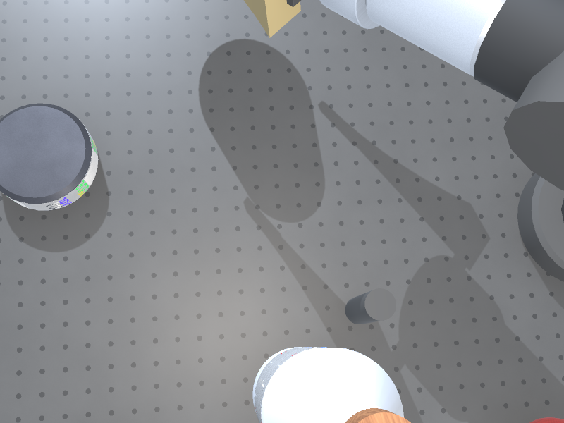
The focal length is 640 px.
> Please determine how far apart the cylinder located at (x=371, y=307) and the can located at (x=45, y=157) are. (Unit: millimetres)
about 283 millimetres
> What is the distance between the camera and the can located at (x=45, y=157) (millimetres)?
about 513 millimetres
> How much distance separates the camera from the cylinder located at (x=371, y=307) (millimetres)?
about 462 millimetres
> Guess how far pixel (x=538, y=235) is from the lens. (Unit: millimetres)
about 535 millimetres
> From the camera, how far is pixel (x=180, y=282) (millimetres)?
about 535 millimetres
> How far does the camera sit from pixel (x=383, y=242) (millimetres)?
about 556 millimetres
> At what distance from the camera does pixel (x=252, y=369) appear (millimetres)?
about 525 millimetres
